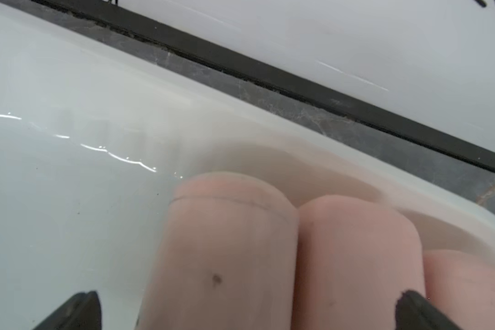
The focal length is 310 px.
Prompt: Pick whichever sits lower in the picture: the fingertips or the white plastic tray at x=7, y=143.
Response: the fingertips

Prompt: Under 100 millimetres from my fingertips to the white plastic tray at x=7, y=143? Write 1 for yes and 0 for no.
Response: 0

